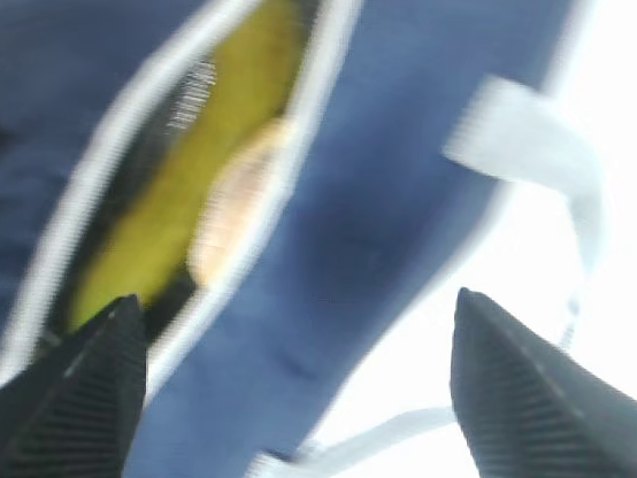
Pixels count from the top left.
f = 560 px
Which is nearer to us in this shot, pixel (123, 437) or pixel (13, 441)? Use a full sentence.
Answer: Measured from the camera, the closer of pixel (123, 437) and pixel (13, 441) is pixel (13, 441).
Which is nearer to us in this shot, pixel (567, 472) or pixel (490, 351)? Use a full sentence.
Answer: Measured from the camera, the closer of pixel (567, 472) and pixel (490, 351) is pixel (567, 472).
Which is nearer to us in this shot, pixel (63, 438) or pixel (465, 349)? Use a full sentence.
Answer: Measured from the camera, the closer of pixel (63, 438) and pixel (465, 349) is pixel (63, 438).
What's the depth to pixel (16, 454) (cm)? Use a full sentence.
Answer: Pixel (16, 454) sits 6.9 cm from the camera.
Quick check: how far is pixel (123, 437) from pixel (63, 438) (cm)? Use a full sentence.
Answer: The straight-line distance between pixel (123, 437) and pixel (63, 438) is 2.9 cm.
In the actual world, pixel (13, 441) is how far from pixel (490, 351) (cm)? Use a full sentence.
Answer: Between pixel (13, 441) and pixel (490, 351), the distance is 7.4 cm.
